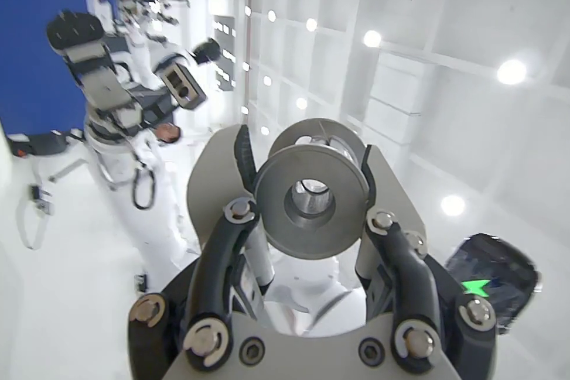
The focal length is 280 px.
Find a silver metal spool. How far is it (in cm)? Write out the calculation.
Position in the image: (310, 194)
Endpoints: (311, 143), (311, 259)
Span in the image = 259 - 143 = 116 px
True span ~ 4.8 cm
Depth = focal length * true span / span in the image = 280 * 4.8 / 116 = 11.6 cm
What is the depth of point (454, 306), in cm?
6.8
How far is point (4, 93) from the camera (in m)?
0.69
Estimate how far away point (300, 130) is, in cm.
13.8
